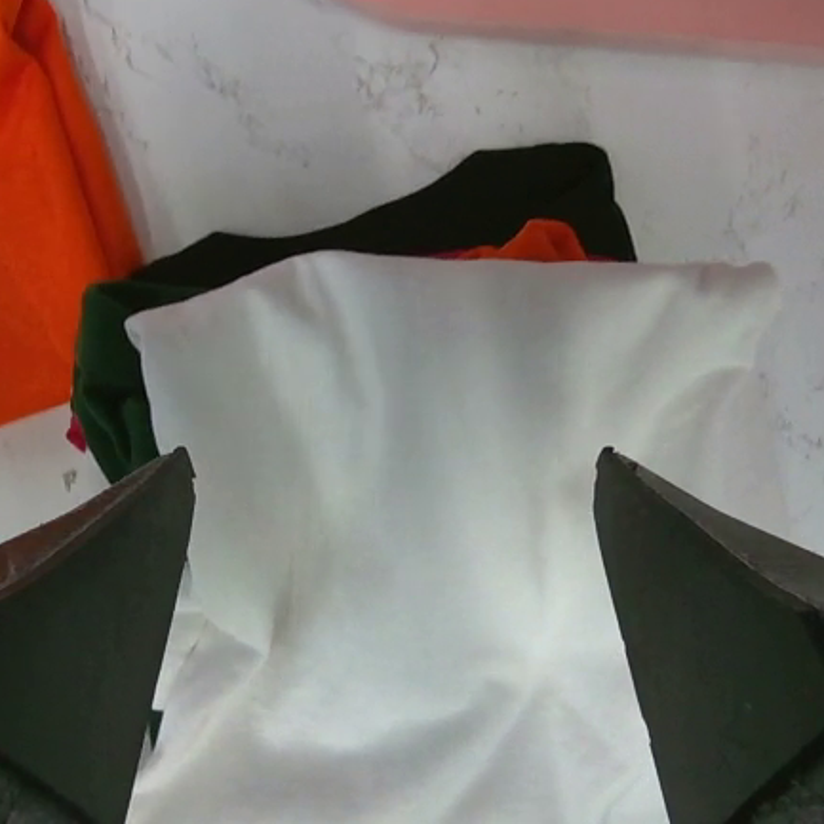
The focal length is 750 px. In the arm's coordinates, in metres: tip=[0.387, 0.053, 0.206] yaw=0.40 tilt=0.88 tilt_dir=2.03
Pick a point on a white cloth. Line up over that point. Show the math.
White cloth: at (394, 425)
Where the gripper would land: (416, 438)
Error right in the picture ~ -0.007 m
Error up in the picture ~ 0.004 m
Picture right, in the arm's axes = (cos(yaw), sin(yaw)) = (cos(0.40), sin(0.40)) = (0.921, 0.389)
Picture up, in the arm's axes = (-sin(yaw), cos(yaw)) = (-0.389, 0.921)
Move = error right * picture right + error up * picture up = -0.007 * (0.921, 0.389) + 0.004 * (-0.389, 0.921) = (-0.008, 0.001) m
Target = tip + move = (0.387, 0.053) + (-0.008, 0.001) = (0.379, 0.054) m
Length of the move = sqrt((-0.008)**2 + 0.001**2) = 0.008 m
Lined up to begin with (within 0.02 m)? 0.008 < 0.02, so yes
